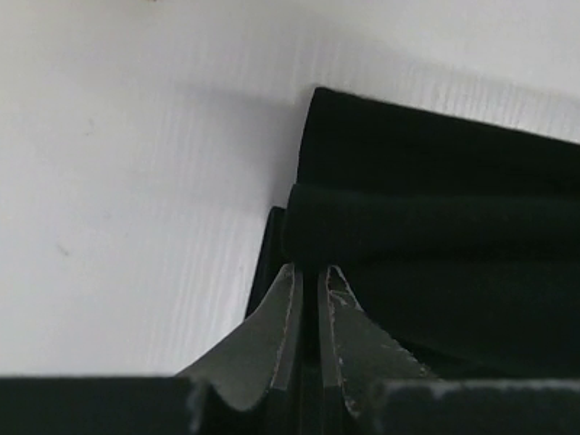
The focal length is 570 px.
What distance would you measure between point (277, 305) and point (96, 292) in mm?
208

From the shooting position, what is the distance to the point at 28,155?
283mm

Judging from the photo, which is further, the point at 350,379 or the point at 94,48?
the point at 94,48

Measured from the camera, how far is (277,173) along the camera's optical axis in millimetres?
275

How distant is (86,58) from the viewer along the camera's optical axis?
0.27 m

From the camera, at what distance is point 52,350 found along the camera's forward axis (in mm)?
307

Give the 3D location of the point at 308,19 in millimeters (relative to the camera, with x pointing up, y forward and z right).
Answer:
(90, 257, 8)

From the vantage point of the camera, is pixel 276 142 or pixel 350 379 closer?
pixel 350 379

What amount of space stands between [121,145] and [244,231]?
0.07 metres

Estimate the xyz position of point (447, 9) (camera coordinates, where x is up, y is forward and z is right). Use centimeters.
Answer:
(9.3, 25.0, 7.1)

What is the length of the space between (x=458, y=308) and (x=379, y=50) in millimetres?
122

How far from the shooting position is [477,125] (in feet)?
0.85

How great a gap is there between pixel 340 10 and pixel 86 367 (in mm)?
223

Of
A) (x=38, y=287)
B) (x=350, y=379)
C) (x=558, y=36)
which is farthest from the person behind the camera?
(x=38, y=287)

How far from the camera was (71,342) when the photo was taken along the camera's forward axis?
12.00 inches

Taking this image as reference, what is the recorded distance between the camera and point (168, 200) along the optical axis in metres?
0.28

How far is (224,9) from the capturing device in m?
0.26

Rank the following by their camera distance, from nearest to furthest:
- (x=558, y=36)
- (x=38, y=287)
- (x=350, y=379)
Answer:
(x=350, y=379)
(x=558, y=36)
(x=38, y=287)

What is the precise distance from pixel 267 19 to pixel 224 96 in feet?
0.13

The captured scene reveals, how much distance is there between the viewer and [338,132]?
26.5cm

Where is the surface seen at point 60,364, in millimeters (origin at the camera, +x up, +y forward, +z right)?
(-78, 309, -122)

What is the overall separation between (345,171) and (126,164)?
10.6 centimetres
